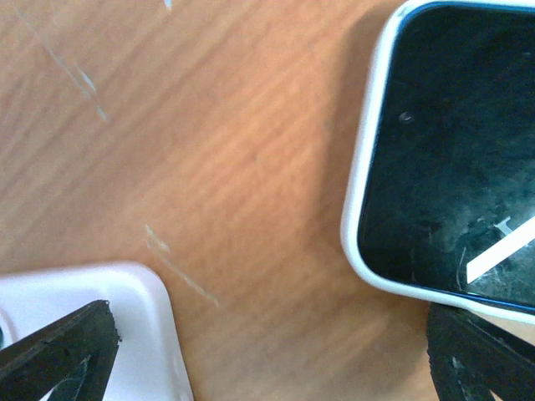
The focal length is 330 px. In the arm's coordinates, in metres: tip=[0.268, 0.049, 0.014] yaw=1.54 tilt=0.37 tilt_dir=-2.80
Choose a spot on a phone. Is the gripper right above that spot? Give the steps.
Phone: pixel (439, 217)
Where the gripper would land: (273, 308)
Offset right in the image ≈ 0.045 m
Offset up in the image ≈ 0.030 m
Image right, in the arm's axes = (cos(yaw), sin(yaw)) = (cos(1.54), sin(1.54)) = (0.031, 1.000)
Image up, in the arm's axes = (-sin(yaw), cos(yaw)) = (-1.000, 0.031)
Move = offset right × image right + offset up × image up = 0.045 × (0.031, 1.000) + 0.030 × (-1.000, 0.031) = (-0.029, 0.046) m
Goal = tip + move = (0.268, 0.049) + (-0.029, 0.046) = (0.239, 0.095) m
Length of the move = √((-0.029)² + 0.046²) = 0.054 m
Lined up (within 0.02 m)? 0.054 ≥ 0.02, so no
